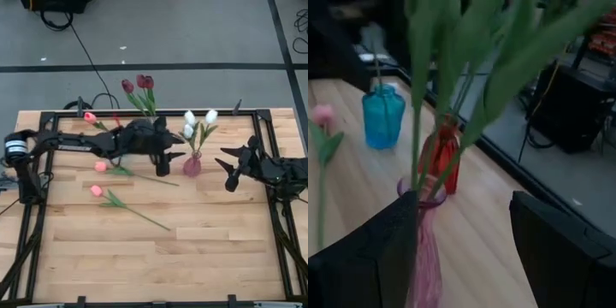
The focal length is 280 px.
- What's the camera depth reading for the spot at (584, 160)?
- 227.1 centimetres.
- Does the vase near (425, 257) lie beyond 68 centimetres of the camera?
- No.
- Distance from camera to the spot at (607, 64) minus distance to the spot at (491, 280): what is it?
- 298.1 centimetres.
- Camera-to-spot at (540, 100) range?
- 240.2 centimetres.
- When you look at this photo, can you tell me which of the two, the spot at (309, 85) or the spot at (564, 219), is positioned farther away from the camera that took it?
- The spot at (309, 85).
